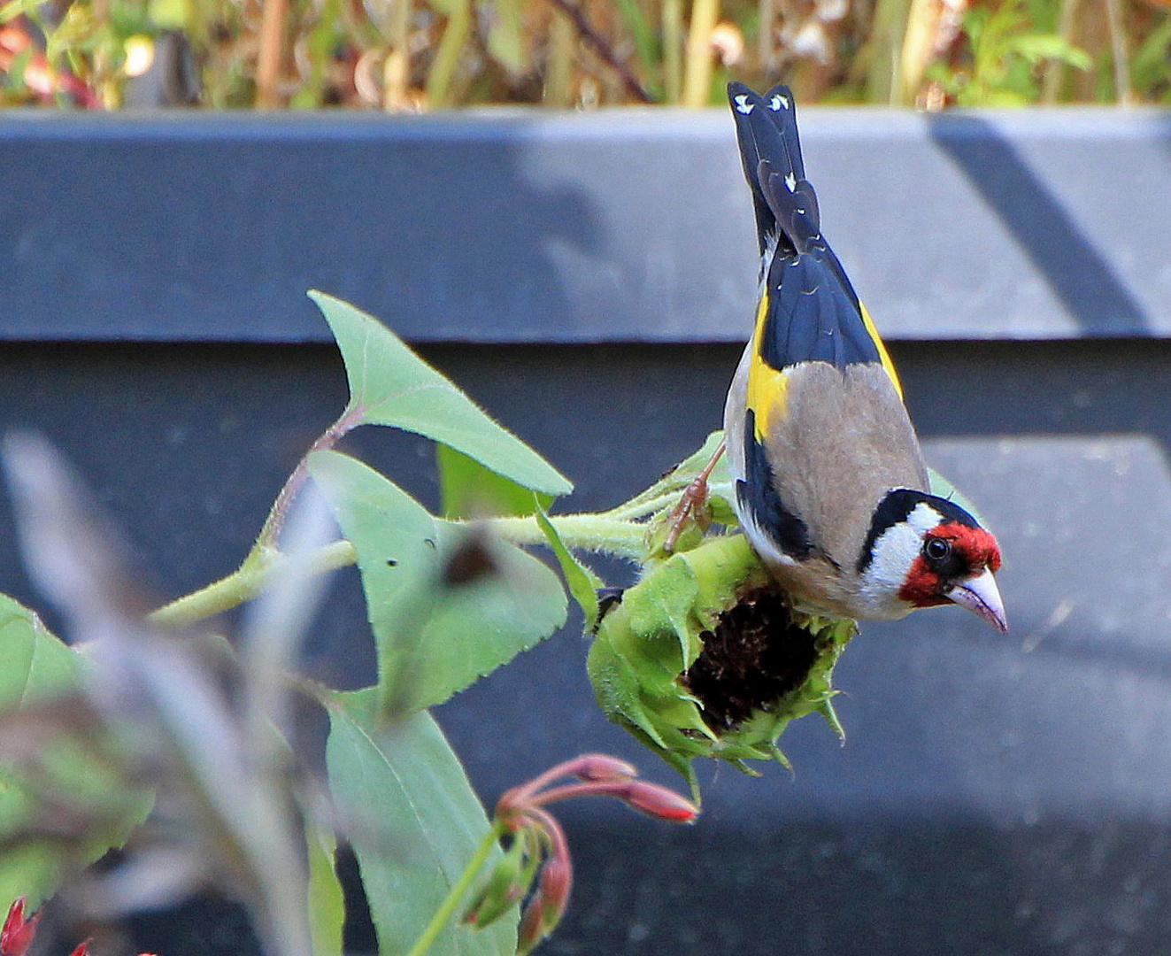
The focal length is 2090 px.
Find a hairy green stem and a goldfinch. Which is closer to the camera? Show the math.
Hairy green stem: at (343, 557), depth ≈ 36.2 cm
Goldfinch: at (831, 420), depth ≈ 51.4 cm
Depths: 36.2 < 51.4
Answer: hairy green stem
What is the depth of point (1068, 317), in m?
0.575
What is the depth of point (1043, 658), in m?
0.602
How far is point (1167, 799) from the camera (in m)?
0.600
